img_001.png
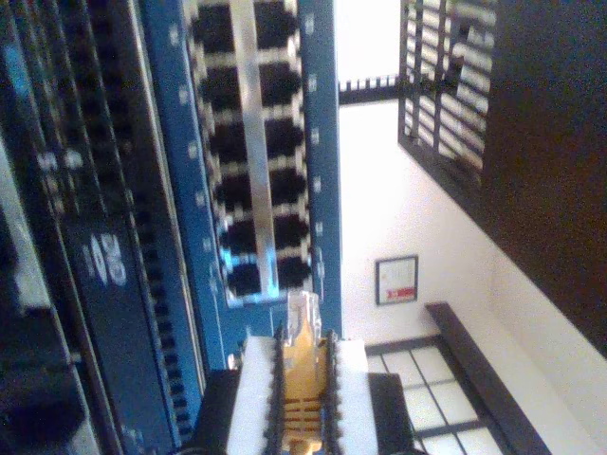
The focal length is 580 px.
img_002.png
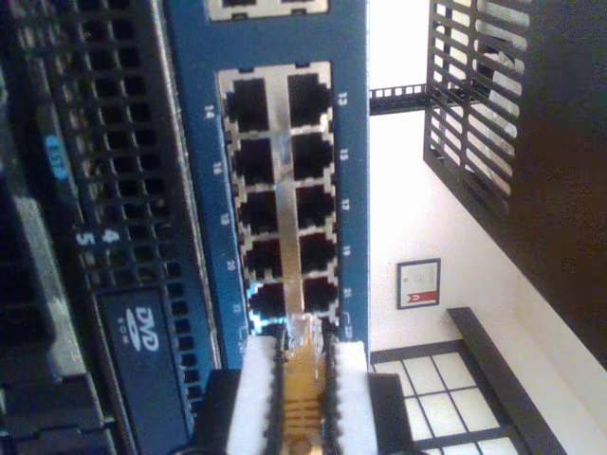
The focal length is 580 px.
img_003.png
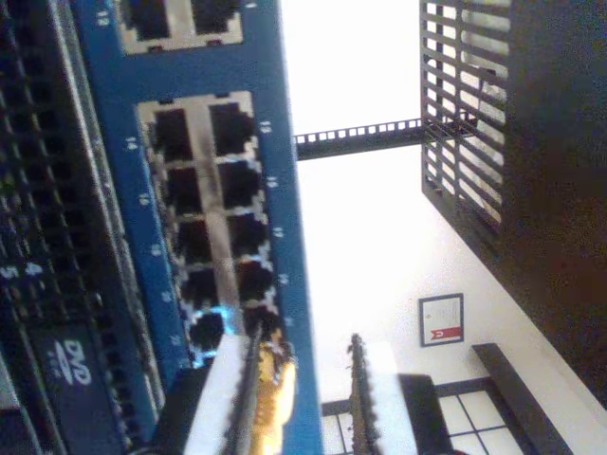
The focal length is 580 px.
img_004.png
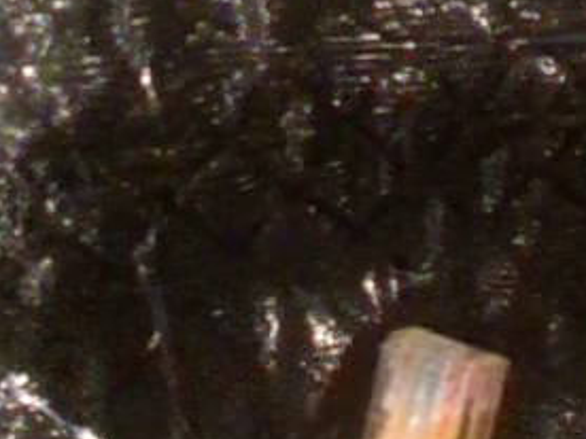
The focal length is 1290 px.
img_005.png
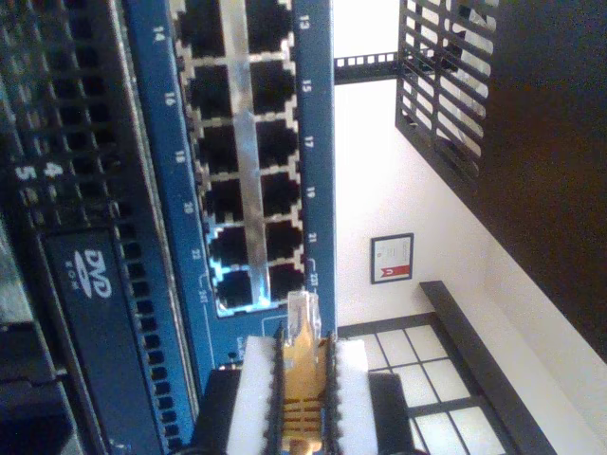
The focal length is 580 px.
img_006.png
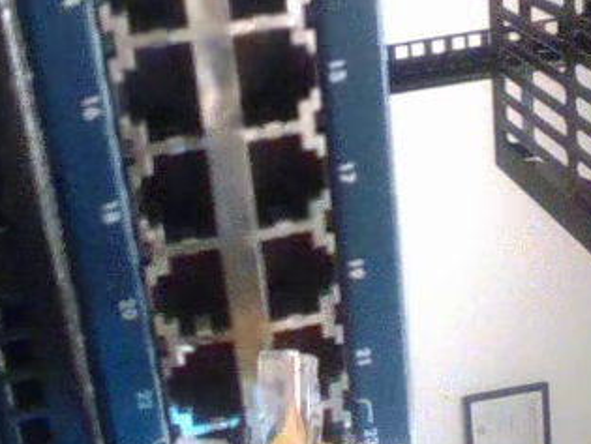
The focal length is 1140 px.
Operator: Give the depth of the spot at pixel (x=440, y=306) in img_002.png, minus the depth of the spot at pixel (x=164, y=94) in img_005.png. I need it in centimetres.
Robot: 530.3
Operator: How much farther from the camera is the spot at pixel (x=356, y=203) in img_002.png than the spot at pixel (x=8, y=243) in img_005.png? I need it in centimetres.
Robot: 2.4
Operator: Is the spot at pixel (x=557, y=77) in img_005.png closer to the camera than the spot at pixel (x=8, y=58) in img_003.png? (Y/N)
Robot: N.
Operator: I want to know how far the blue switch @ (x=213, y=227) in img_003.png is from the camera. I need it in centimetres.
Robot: 14.9
